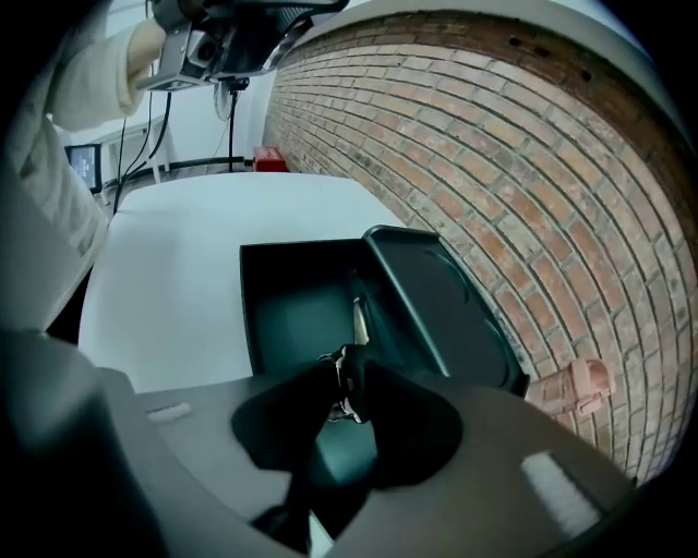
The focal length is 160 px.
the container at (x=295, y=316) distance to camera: 6.8 inches
